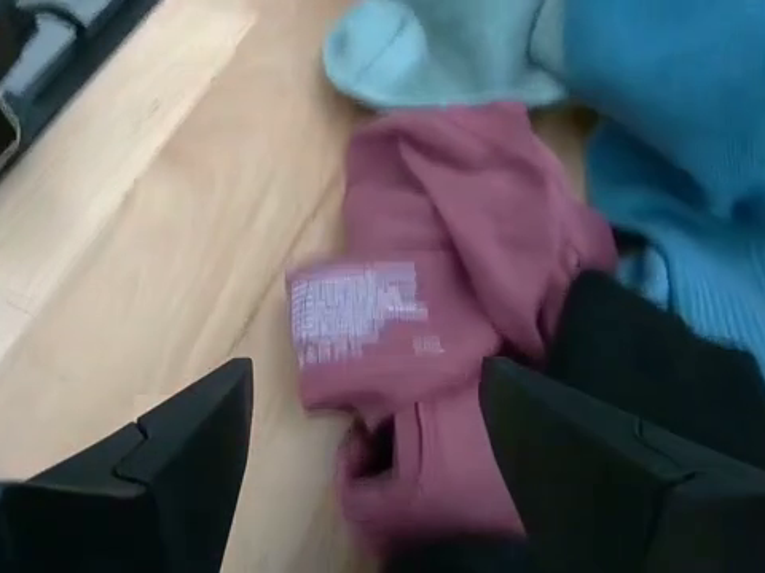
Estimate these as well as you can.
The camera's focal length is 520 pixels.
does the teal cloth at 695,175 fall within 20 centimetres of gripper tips yep
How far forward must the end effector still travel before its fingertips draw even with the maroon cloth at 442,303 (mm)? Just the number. 55
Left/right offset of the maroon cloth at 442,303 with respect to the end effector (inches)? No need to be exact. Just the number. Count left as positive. -1
